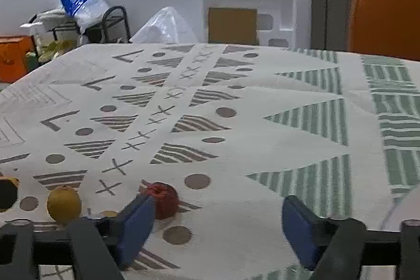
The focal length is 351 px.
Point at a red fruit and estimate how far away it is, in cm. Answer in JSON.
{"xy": [163, 199], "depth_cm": 21.7}
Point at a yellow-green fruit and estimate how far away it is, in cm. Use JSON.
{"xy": [63, 202], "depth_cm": 21.3}
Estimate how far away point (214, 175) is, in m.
0.25
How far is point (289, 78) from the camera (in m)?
0.37
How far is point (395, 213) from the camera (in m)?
0.16
